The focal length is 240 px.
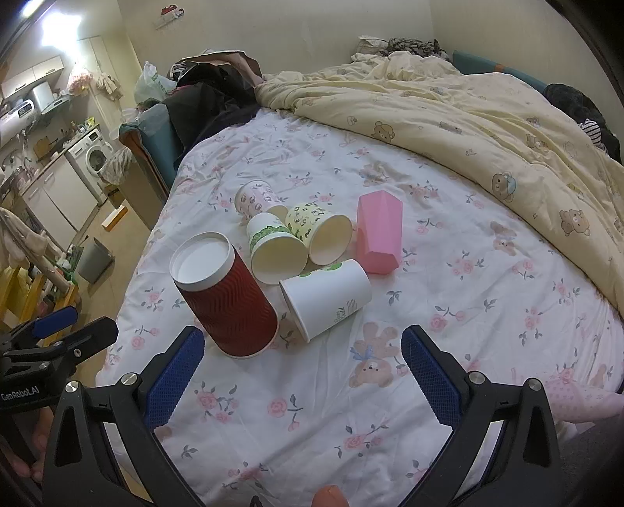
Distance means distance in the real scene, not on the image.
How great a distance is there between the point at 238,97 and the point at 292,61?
19.90 inches

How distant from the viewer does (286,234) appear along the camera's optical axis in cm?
27.4

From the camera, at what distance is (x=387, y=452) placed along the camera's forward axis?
15.1cm

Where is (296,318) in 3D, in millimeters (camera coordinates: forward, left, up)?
(221, 5, -55)

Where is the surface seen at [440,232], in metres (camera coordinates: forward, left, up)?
(0.306, -0.201, 0.040)

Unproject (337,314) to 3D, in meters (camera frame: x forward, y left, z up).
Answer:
(0.227, -0.034, -0.053)

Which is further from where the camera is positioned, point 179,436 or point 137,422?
point 179,436

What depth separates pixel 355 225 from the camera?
0.352 meters

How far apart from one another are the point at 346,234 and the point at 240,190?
0.179 m

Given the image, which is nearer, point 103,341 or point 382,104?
point 103,341

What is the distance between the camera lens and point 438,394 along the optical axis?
0.069 metres

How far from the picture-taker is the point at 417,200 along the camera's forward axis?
0.353m

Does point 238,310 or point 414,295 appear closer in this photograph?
point 238,310

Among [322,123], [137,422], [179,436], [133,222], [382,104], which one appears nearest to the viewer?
[137,422]

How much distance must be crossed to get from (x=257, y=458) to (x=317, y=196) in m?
0.393

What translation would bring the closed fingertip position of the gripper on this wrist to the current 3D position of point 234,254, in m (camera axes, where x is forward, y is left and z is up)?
(0.067, 0.058, 0.041)

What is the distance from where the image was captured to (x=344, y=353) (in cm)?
23.5

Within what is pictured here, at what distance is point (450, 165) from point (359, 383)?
1.340 feet

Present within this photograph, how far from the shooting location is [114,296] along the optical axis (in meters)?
1.029

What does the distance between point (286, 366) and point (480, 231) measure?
12.79 inches

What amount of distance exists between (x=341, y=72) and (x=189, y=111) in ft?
2.570

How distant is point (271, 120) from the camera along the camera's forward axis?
0.716 m

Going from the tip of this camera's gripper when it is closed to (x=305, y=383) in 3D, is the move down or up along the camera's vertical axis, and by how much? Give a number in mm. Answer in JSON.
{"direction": "down", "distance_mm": 89}

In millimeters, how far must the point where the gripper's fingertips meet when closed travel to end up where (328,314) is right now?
98

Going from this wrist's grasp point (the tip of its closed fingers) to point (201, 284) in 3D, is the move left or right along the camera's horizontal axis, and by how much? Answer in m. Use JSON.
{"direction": "left", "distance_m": 0.079}

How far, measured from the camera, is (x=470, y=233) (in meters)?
0.288

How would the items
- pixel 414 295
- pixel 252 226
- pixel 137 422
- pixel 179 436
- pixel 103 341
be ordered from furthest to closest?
pixel 252 226 → pixel 414 295 → pixel 179 436 → pixel 103 341 → pixel 137 422
